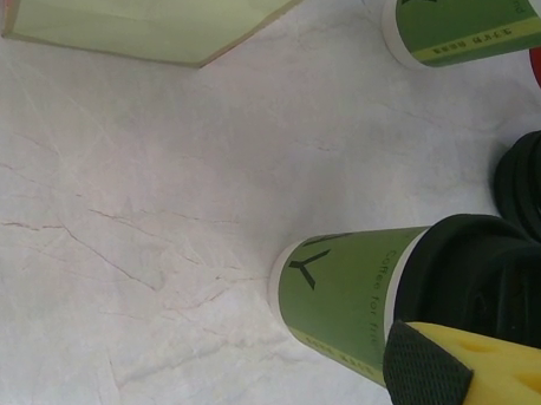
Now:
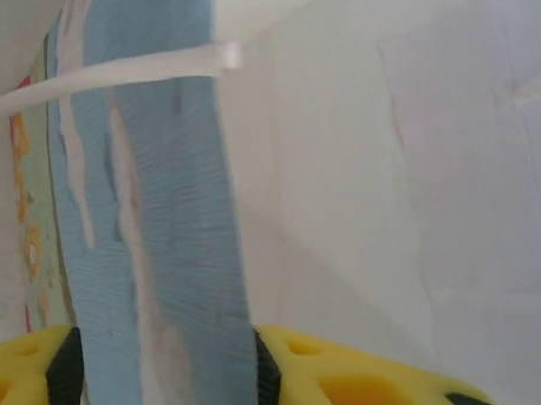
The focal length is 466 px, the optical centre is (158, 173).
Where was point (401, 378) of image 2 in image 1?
on the gripper
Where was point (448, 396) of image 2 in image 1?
on the gripper
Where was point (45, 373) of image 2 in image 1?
on the gripper
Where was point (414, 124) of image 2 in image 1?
out of view
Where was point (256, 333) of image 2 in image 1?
on the gripper
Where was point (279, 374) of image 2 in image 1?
on the gripper
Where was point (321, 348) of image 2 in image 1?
on the gripper
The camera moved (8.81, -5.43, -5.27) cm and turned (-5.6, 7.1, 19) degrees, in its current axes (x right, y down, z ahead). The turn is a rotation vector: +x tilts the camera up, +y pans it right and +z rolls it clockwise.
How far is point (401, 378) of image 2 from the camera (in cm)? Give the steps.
Match in image 1: it moves with the camera, so can't triangulate
Depth by eye ≈ 6.7 cm
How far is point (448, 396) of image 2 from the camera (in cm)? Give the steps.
Match in image 1: it moves with the camera, so can't triangulate
Depth by eye ≈ 6.1 cm
